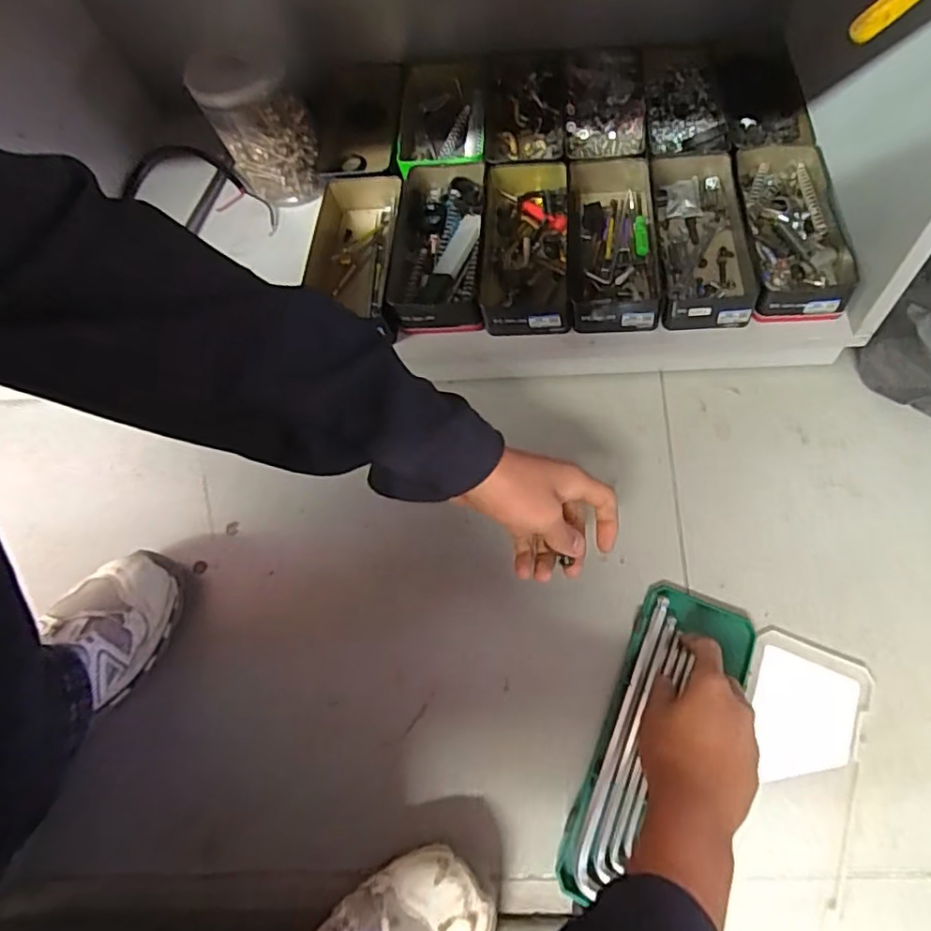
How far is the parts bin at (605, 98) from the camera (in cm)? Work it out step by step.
Opposite edges: (605, 50), (605, 159)
Actual span: about 12.5 cm
Span in the image = 159 - 50 = 109 px
Focal length: about 610 px
Distance from the camera = focal length * actual span / span in the image = 610 * 12.5 / 109 = 70.0 cm
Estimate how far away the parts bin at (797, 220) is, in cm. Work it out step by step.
Opposite edges: (785, 145), (811, 316)
Actual span: about 17.4 cm
Span in the image = sqrt((811 - 785)^2 + (316 - 145)^2) = 173 px
Distance from the camera = focal length * actual span / span in the image = 610 * 17.4 / 173 = 61.4 cm
